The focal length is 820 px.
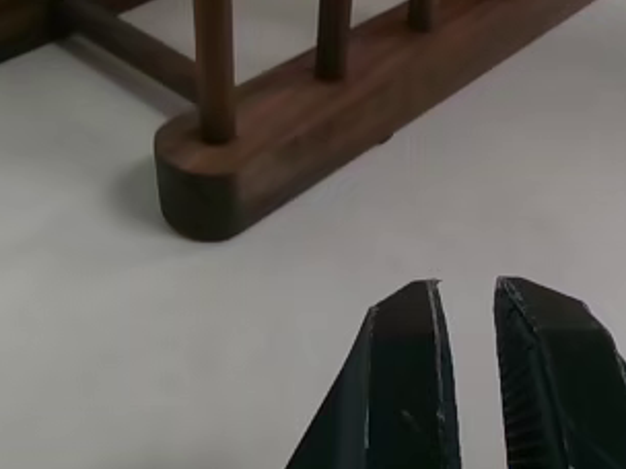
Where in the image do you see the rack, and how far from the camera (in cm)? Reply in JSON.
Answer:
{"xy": [351, 70], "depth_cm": 21.2}

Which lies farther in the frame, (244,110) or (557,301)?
(244,110)

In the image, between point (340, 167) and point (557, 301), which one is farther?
point (340, 167)

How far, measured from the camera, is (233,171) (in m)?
0.18

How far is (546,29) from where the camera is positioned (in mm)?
267

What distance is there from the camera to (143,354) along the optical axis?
161mm

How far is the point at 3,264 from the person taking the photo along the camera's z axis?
177mm

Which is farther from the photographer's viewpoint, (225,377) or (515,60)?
(515,60)

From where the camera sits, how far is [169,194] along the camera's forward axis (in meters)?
0.18

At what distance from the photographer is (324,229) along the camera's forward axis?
0.19m

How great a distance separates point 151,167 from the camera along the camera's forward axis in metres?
0.20

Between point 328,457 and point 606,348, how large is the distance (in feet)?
0.10

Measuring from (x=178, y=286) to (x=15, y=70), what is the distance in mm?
96

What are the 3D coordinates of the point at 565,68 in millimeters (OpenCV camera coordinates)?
(80, -53, 251)

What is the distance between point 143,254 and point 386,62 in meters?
0.08

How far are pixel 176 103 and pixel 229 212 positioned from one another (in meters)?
0.05

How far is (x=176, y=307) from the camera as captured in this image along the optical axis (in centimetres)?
17.1

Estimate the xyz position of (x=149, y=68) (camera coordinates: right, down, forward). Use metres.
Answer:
(-0.042, -0.043, 0.215)
